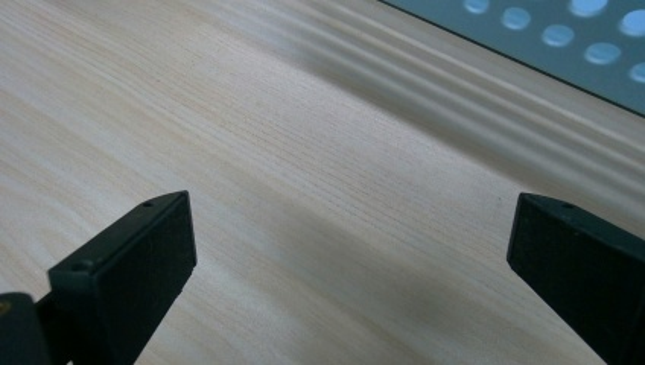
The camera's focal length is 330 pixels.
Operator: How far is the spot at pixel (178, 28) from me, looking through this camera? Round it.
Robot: About 16 cm from the camera.
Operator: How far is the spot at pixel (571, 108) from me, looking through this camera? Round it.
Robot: About 13 cm from the camera.
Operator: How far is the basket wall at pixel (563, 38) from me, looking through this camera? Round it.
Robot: About 11 cm from the camera.
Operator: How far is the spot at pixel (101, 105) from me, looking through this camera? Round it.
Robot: About 16 cm from the camera.
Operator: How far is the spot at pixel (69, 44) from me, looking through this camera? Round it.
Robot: About 17 cm from the camera.
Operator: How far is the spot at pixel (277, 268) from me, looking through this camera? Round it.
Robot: About 13 cm from the camera.
